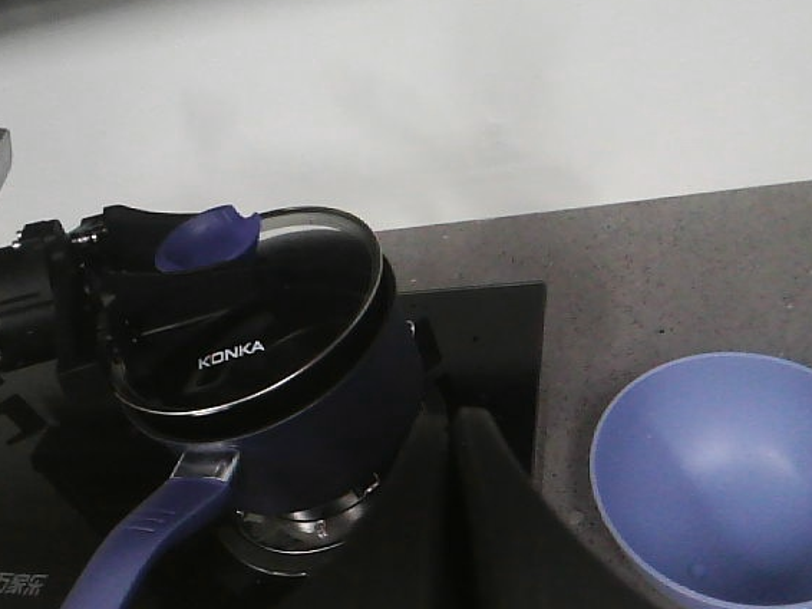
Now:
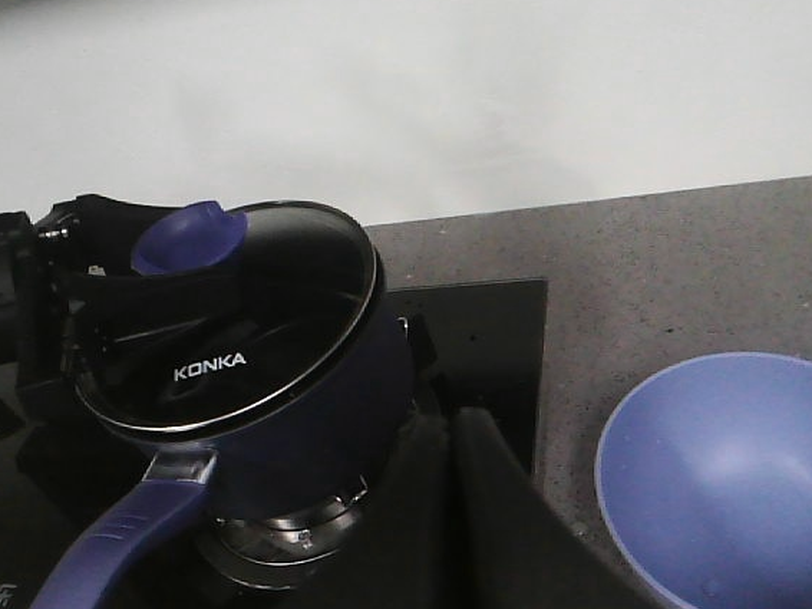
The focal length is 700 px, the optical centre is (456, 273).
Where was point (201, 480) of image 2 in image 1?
[224, 478]
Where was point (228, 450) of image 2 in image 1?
[249, 450]
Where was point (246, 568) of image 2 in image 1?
[264, 556]
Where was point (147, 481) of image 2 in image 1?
[174, 478]
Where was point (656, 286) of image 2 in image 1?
[649, 289]
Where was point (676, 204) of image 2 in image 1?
[668, 210]
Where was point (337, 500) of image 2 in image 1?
[351, 492]
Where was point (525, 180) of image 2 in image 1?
[524, 187]
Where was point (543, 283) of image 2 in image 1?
[541, 286]
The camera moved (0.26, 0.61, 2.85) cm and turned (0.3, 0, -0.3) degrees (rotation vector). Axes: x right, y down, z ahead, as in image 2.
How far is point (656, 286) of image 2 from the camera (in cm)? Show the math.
In image 1: (649, 289)
Lens distortion: small
Without the rotation = (649, 289) rotated by (-0.3, 0, 0.3) degrees = (649, 294)
Disparity in y = 294 - 286 = 8 px, too small to triangulate
Estimated depth ≈ 53.6 cm
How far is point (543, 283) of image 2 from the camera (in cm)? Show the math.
In image 1: (541, 286)
Lens distortion: small
Without the rotation = (541, 286) rotated by (-0.3, 0, 0.3) degrees = (541, 290)
Disparity in y = 290 - 283 = 7 px, too small to triangulate
Estimated depth ≈ 56.2 cm
